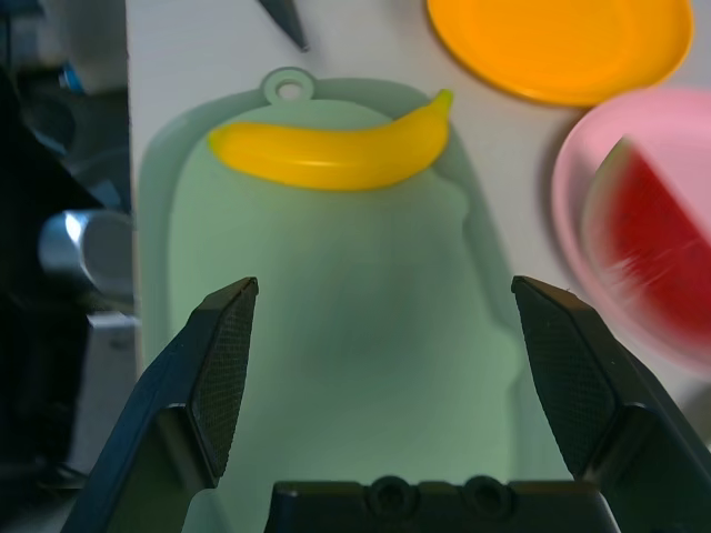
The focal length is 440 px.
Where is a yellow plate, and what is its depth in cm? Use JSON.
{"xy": [571, 52], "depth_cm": 33.5}
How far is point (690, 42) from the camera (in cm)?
31.8
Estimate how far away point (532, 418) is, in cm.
23.8
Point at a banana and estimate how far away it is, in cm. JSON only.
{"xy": [329, 160], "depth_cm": 27.0}
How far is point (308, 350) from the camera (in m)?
0.254
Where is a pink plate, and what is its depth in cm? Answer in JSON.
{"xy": [664, 121], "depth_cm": 30.6}
